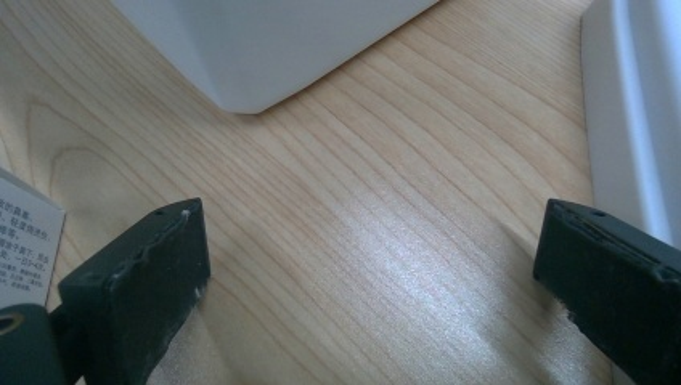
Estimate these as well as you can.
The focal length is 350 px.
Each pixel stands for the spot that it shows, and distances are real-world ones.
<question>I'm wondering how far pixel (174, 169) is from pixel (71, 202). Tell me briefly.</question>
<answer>I get 33 mm.</answer>
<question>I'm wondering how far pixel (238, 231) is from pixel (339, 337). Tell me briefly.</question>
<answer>I get 43 mm.</answer>
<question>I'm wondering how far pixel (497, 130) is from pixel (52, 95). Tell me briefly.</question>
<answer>I get 163 mm.</answer>
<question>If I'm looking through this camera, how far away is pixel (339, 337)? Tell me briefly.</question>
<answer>Around 92 mm.</answer>
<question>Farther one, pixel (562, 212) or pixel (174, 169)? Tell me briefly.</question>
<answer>Pixel (174, 169) is more distant.</answer>
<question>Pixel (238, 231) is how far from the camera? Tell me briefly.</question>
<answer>105 mm or so.</answer>
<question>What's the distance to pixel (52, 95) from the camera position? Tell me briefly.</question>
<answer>Somewhere near 130 mm.</answer>
